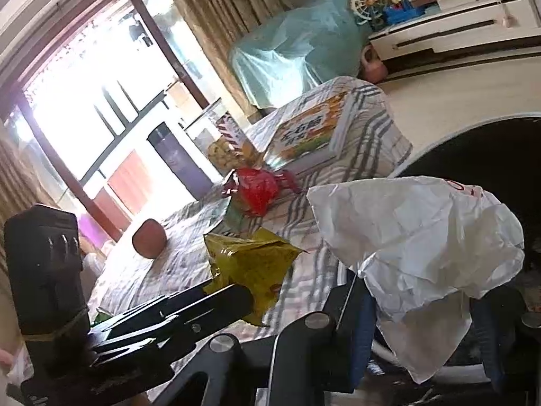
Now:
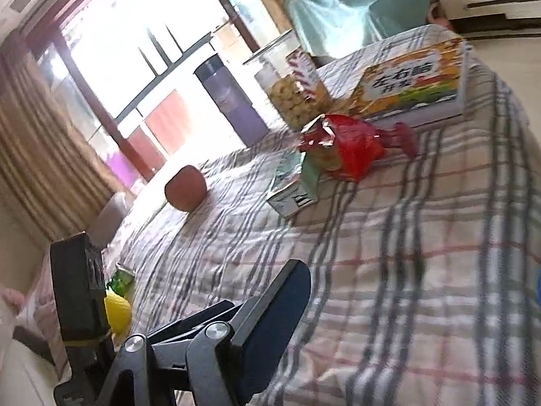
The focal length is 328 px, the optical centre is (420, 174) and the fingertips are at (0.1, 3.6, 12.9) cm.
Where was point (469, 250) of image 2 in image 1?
[312, 250]
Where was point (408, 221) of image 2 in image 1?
[285, 238]
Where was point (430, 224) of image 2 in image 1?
[294, 238]
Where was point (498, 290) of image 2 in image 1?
[321, 273]
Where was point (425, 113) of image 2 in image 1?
[308, 159]
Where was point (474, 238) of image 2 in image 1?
[316, 243]
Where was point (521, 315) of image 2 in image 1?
[330, 286]
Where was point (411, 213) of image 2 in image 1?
[286, 233]
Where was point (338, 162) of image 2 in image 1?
[248, 204]
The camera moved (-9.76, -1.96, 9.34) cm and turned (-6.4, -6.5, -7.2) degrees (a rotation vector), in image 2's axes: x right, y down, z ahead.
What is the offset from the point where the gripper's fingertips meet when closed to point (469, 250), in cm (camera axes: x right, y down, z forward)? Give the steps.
Same point in image 1: (312, 250)
Lens distortion: too large to triangulate
Estimated depth: about 19.1 cm
Right of the camera = (x - centre x) * depth / focal length = (469 - 420) * 19.1 / 328 = 2.9 cm
Down from the camera = (y - centre y) * depth / focal length = (250 - 174) * 19.1 / 328 = 4.4 cm
Offset = (right, down, depth) - fingertips = (2.9, 4.4, 19.1) - (0.1, 3.6, 12.9) = (2.8, 0.8, 6.2) cm
Between the fingers? no
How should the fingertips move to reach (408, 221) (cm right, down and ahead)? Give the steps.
Same point in image 1: (285, 238)
Lens distortion: too large to triangulate
Estimated depth: about 23.4 cm
Right of the camera = (x - centre x) * depth / focal length = (408 - 420) * 23.4 / 328 = -0.9 cm
Down from the camera = (y - centre y) * depth / focal length = (221 - 174) * 23.4 / 328 = 3.4 cm
Offset = (right, down, depth) - fingertips = (-0.9, 3.4, 23.4) - (0.1, 3.6, 12.9) = (-1.0, -0.2, 10.5) cm
Between the fingers? no
